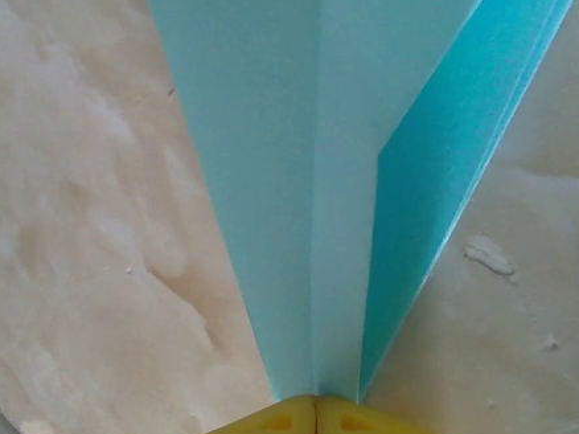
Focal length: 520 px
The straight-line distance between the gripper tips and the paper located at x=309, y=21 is 6.9 centimeters.
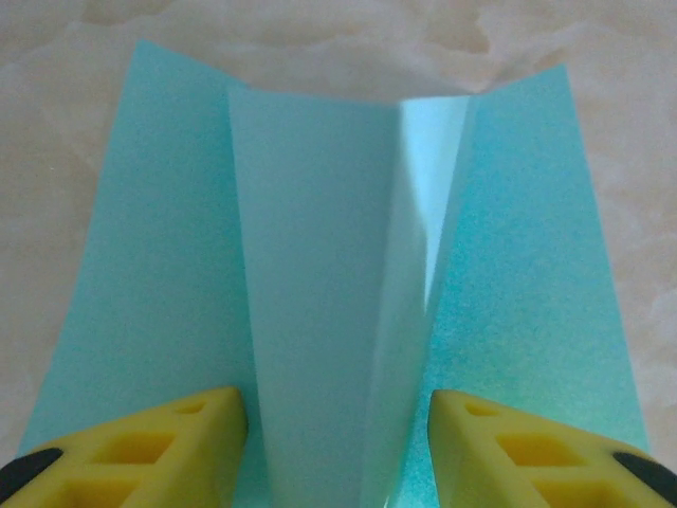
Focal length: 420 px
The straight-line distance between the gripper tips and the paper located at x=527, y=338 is 4.8 centimeters.
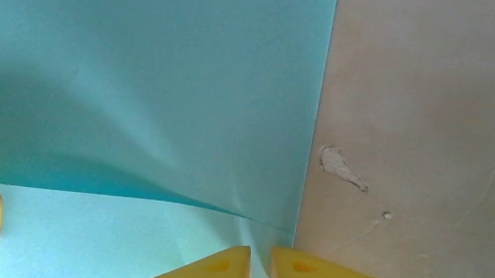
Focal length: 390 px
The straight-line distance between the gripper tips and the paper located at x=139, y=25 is 6.7 centimeters.
